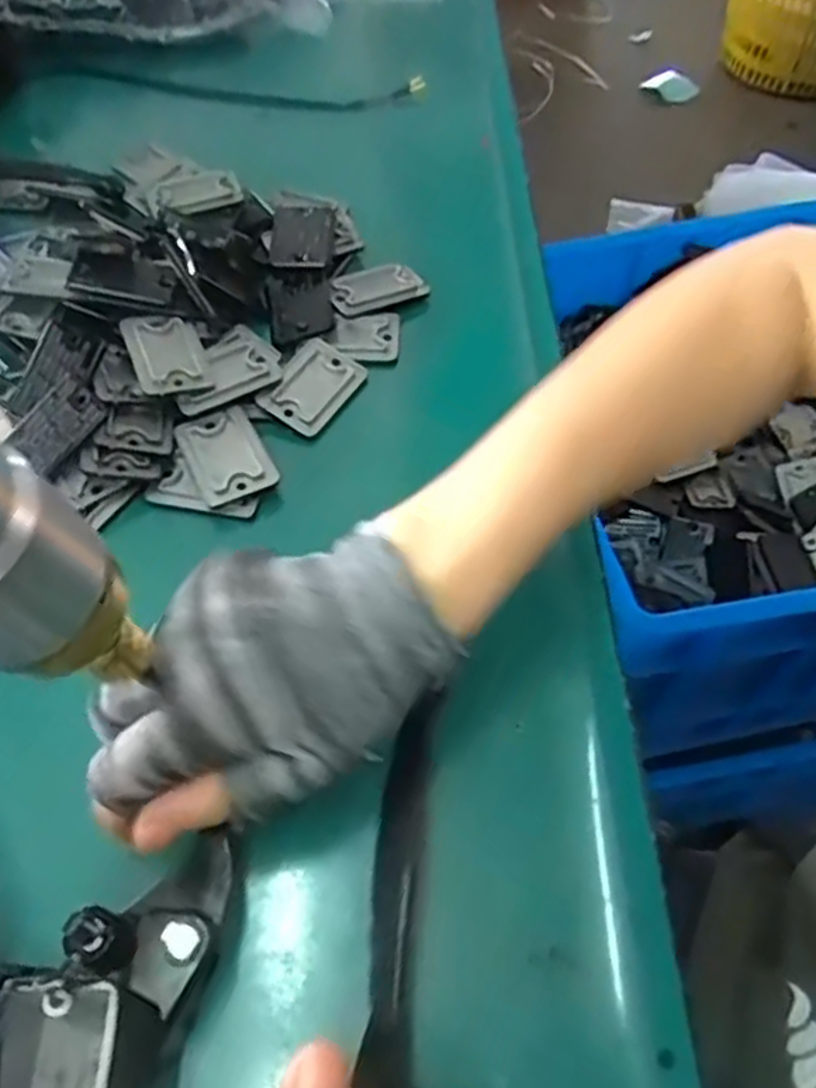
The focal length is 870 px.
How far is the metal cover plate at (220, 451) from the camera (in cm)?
41.1
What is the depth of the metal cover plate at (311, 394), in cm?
43.8
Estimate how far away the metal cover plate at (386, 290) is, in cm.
48.0
